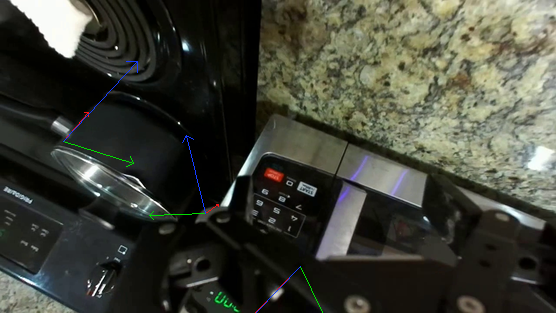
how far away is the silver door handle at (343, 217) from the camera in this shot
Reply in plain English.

The camera is 298 mm from the silver door handle at (343, 217).

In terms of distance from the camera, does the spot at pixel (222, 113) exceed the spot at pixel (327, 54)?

yes

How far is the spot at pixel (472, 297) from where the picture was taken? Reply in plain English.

Estimated at 72 mm.

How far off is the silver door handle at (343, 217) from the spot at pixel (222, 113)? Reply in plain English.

About 185 mm.

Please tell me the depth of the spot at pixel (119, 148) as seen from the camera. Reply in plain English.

It's 413 mm away.

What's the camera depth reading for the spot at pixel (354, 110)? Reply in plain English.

365 mm.

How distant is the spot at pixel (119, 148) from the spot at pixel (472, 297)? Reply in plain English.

~426 mm

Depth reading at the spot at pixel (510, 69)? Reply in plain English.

About 255 mm from the camera.

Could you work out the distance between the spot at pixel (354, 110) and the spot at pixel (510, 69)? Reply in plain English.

Best guess: 148 mm.

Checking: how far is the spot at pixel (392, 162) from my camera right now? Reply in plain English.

Its depth is about 361 mm.

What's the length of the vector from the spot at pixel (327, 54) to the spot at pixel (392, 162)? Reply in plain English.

I'd say 141 mm.

